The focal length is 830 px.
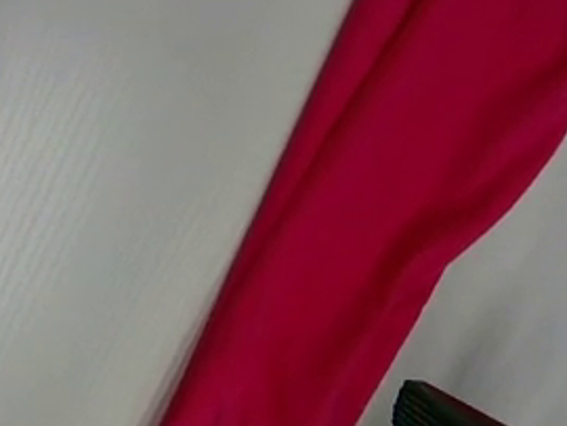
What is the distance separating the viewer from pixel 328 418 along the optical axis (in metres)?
0.423

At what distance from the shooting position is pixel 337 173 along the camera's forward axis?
0.372m

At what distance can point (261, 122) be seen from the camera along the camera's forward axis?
348 mm

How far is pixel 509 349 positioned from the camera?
1.725 ft

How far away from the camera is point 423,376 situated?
1.584ft

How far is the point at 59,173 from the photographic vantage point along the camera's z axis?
0.299 metres

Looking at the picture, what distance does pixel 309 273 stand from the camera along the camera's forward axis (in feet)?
1.262

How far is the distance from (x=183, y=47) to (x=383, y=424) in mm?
263

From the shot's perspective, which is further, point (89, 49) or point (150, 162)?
point (150, 162)

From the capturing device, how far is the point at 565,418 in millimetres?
605

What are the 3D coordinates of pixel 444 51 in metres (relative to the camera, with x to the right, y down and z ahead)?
(0.067, -0.068, 0.372)

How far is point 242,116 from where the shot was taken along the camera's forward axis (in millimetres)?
341

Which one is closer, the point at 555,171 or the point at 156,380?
the point at 156,380

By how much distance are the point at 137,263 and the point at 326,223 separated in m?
0.092

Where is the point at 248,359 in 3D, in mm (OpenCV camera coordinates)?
(-16, 68, 380)

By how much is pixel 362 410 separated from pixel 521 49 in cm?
19.5

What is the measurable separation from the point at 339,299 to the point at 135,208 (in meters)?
0.123

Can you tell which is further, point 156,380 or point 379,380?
point 379,380

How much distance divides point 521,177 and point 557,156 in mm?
62

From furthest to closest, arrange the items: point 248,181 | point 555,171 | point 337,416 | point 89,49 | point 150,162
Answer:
point 555,171 > point 337,416 > point 248,181 > point 150,162 > point 89,49

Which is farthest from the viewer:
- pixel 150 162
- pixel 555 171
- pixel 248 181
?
pixel 555 171

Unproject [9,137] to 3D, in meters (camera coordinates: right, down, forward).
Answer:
(-0.096, -0.027, 0.283)

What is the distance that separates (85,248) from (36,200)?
0.030 m
